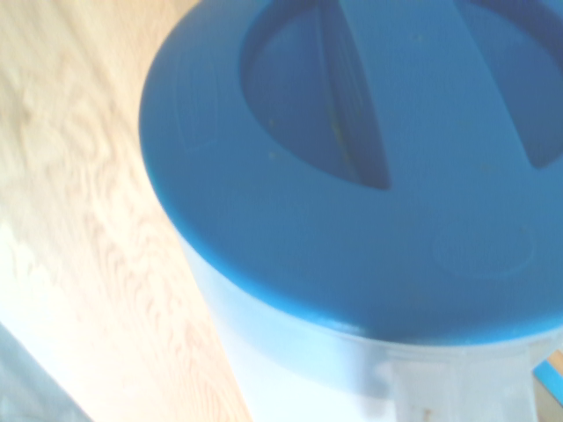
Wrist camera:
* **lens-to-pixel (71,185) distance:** 0.38 metres.
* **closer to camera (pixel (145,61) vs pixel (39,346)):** Pixel (145,61).
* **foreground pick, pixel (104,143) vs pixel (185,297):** Pixel (104,143).
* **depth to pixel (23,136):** 0.36 metres.
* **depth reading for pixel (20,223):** 0.39 metres.
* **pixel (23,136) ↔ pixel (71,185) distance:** 0.05 metres.
